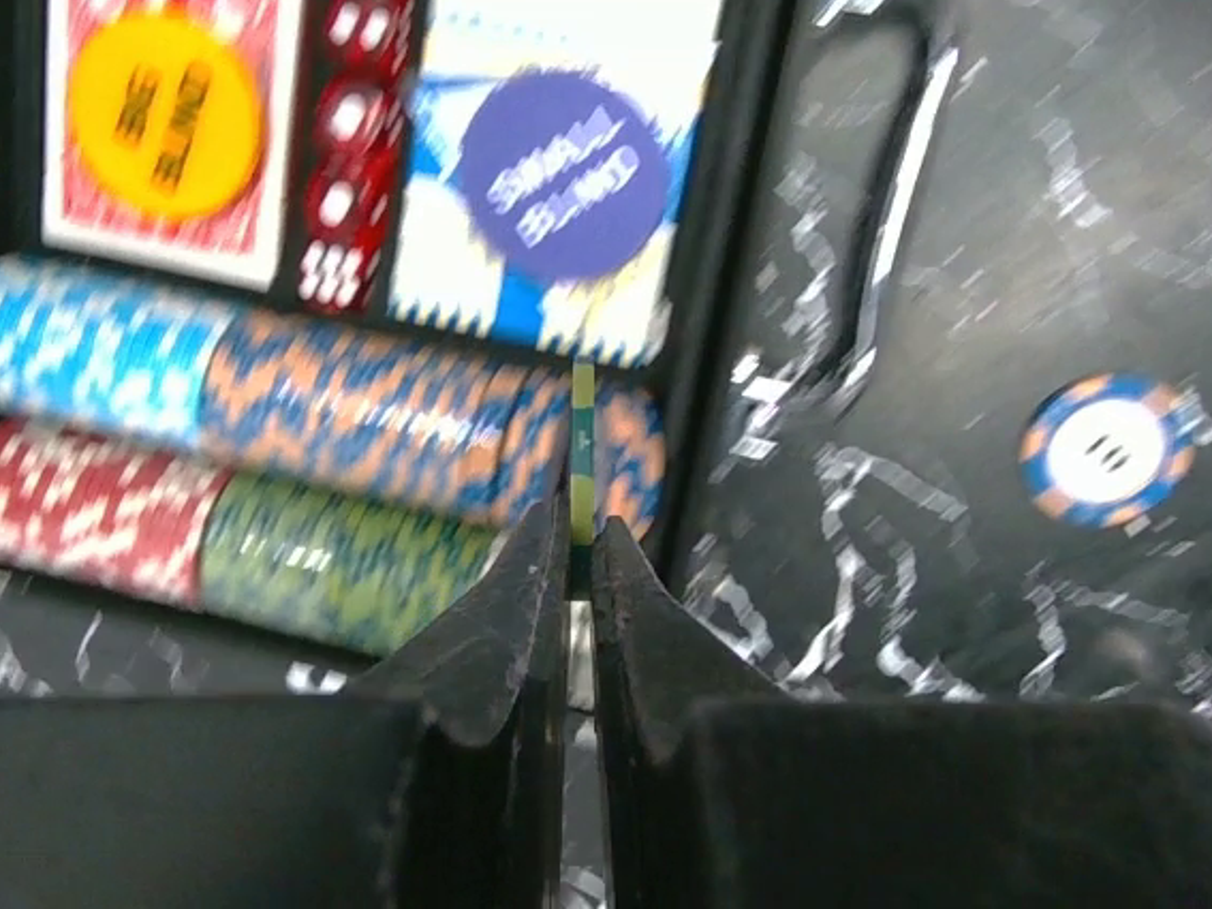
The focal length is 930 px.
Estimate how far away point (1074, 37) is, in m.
0.218
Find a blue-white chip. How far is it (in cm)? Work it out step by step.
Pixel: (1106, 443)
Edges: (1020, 451), (1193, 451)
Span in the image = 1193 - 1020 = 173 px
Real span ≈ 4.3 cm
Depth = focal length · real span / span in the image = 930 · 4.3 / 173 = 23.1 cm
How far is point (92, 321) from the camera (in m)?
0.227
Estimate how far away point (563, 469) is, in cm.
21.9
